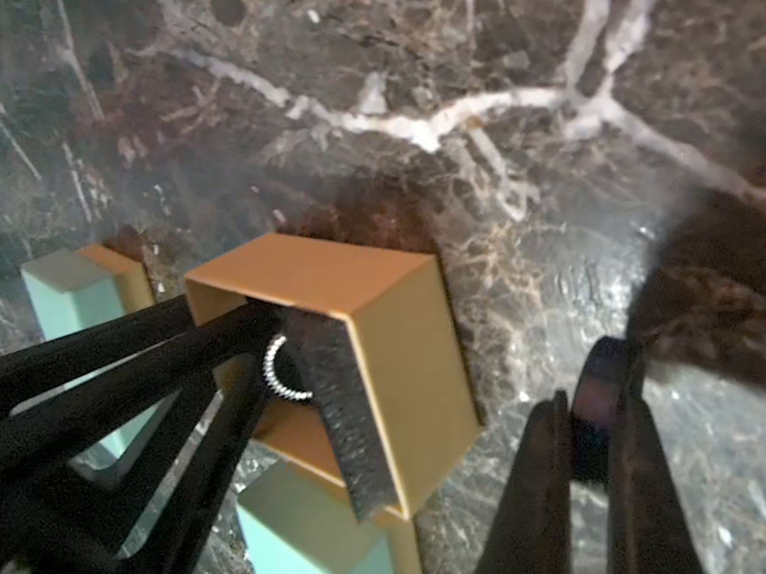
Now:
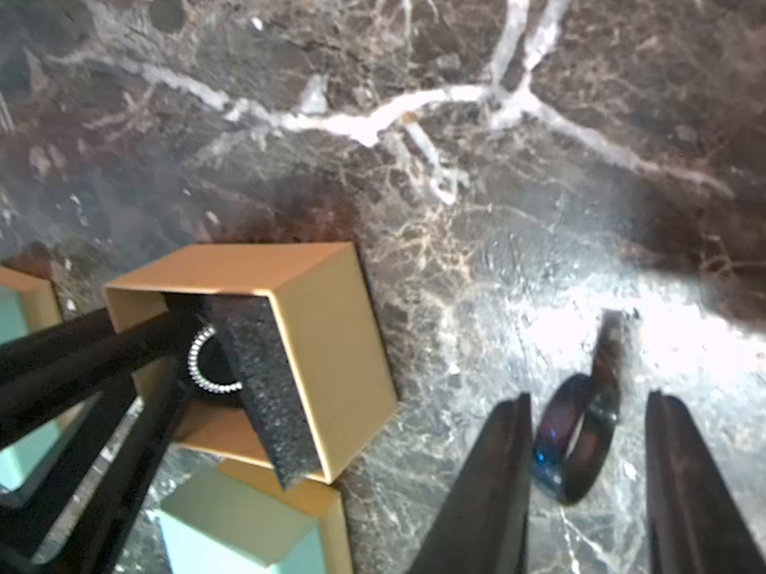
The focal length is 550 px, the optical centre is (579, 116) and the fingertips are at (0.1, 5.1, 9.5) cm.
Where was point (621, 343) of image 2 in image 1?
[718, 395]
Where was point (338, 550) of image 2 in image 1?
[407, 564]
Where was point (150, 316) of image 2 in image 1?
[228, 309]
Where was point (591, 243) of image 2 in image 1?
[683, 279]
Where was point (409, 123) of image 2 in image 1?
[473, 129]
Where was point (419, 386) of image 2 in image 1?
[487, 409]
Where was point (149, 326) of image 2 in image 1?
[227, 319]
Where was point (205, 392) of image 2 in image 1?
[281, 397]
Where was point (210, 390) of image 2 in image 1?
[286, 397]
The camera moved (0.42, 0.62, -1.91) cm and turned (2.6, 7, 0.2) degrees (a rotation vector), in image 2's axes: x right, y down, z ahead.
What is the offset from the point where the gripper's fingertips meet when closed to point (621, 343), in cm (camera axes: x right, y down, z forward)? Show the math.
Same point in image 1: (718, 395)
Lens distortion: small
Without the rotation = (718, 395) rotated by (-2.6, -7, -0.2) degrees = (652, 420)
Disparity in y = 420 − 343 = 77 px
Pixels from centre = 420 − 116 = 304 px
Depth = (focal length × move down − pixels from centre × move ahead) / disparity = (550 × 0.62 − 304 × (-1.91)) / 77 = (341 − (-580.64)) / 77 = 921.64 / 77 = 12.0 cm
Right of the camera ≈ 0.9 cm
Down from the camera ≈ 4.6 cm
From the fingertips = (right, down, depth) − fingertips = (0.9, 4.6, 12.0) − (0.1, 5.1, 9.5) = (0.8, -0.5, 2.5) cm
Would the fingertips close on that exact spot? no
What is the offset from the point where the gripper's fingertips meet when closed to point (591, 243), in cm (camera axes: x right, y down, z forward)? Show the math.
Same point in image 1: (683, 279)
Lens distortion: small
Without the rotation = (683, 279) rotated by (-2.6, -7, -0.2) degrees = (616, 304)
Disparity in y = 304 − 243 = 61 px
Pixels from centre = 304 − 116 = 188 px
Depth = (focal length × move down − pixels from centre × move ahead) / disparity = (550 × 0.62 − 188 × (-1.91)) / 61 = (341 − (-359.08)) / 61 = 700.08 / 61 = 11.5 cm
Right of the camera ≈ 0.2 cm
Down from the camera ≈ 2.5 cm
From the fingertips = (right, down, depth) − fingertips = (0.2, 2.5, 11.5) − (0.1, 5.1, 9.5) = (0.1, -2.6, 2.0) cm
Would the fingertips close on that exact spot? no
